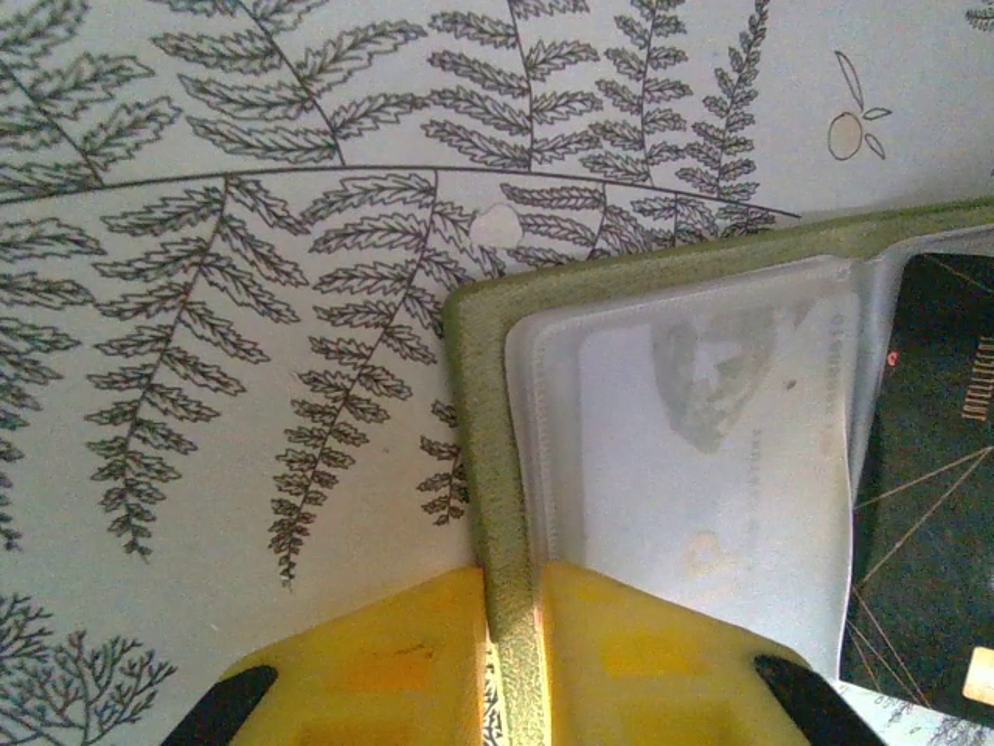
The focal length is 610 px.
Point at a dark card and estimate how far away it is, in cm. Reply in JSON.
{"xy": [929, 467], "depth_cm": 10.7}
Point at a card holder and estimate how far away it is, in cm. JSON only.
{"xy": [494, 467], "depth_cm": 8.5}
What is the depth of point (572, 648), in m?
0.067
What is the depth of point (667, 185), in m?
0.091
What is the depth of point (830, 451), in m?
0.109
